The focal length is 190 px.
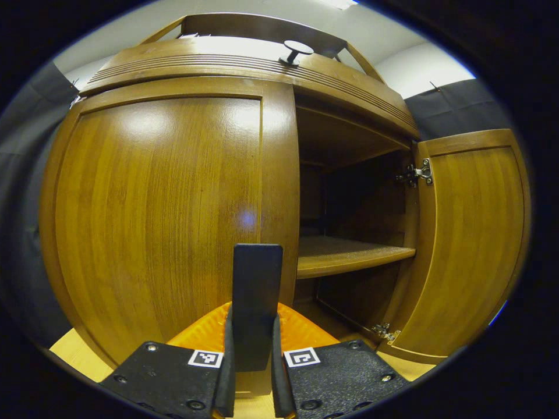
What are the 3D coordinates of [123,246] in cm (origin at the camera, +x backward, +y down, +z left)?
(-11.6, 3.6, 13.2)

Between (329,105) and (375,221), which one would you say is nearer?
(329,105)

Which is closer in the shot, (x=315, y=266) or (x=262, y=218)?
(x=262, y=218)

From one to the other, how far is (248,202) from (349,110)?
203 millimetres

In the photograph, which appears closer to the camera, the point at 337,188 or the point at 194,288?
the point at 194,288

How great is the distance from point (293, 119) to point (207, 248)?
0.160 metres

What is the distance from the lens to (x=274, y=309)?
11.5 cm

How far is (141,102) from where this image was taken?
0.115 metres

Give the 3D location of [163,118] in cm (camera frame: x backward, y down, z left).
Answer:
(-12.7, -9.7, 10.2)

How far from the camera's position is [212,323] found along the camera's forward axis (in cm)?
9.0

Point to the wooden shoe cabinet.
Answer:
[241, 64]

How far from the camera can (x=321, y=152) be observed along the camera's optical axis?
39.4 centimetres

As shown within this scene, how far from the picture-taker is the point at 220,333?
8.0 centimetres

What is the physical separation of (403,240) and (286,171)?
28.6 cm

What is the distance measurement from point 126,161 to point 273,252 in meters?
0.151

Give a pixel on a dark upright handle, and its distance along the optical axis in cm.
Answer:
(257, 273), 12.1 cm

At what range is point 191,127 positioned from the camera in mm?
138

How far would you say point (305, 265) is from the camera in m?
0.207

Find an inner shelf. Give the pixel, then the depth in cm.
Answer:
[346, 256], 25.2 cm

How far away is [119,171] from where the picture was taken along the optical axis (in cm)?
11.4
